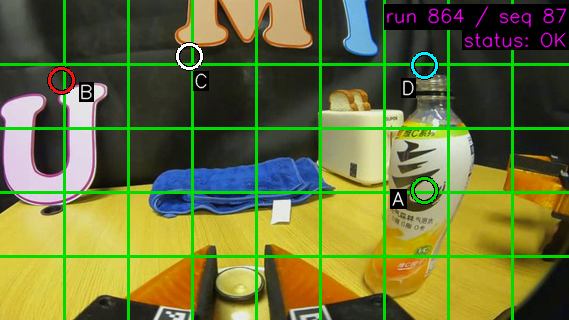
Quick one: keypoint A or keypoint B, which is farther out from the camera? keypoint B
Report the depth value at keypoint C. 46.8 centimetres
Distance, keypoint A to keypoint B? 68.5 centimetres
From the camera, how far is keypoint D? 80.8 centimetres
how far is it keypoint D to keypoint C 91.2 centimetres
